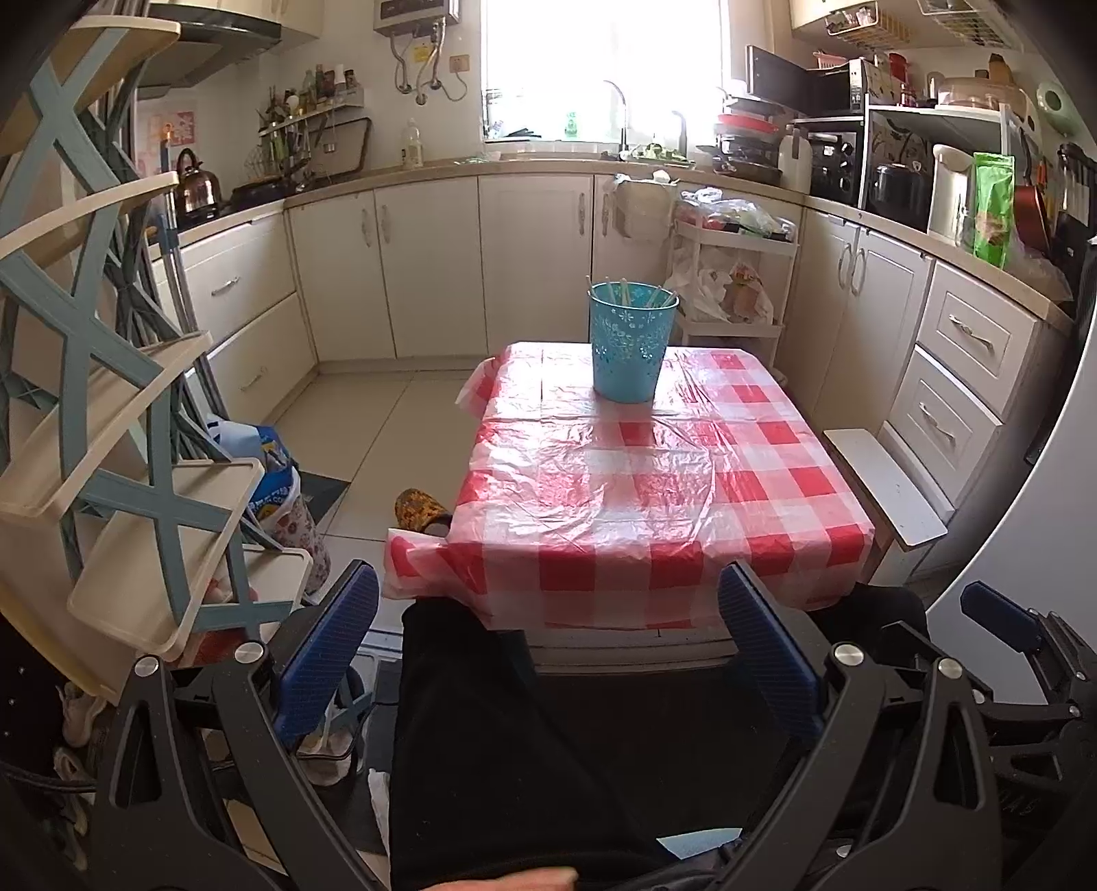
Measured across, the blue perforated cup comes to 11.4 cm.
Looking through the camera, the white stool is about 69.5 cm away.
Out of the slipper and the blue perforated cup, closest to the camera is the blue perforated cup.
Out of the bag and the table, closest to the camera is the table.
